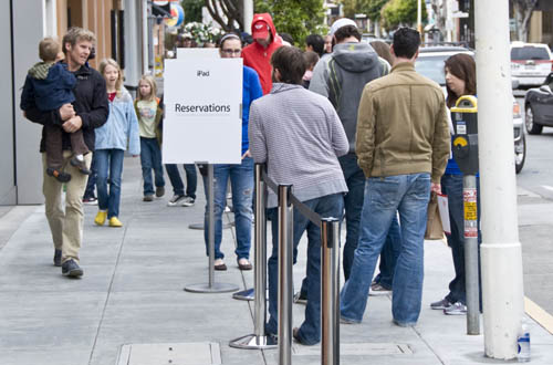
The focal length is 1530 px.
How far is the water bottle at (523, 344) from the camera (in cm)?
879.3
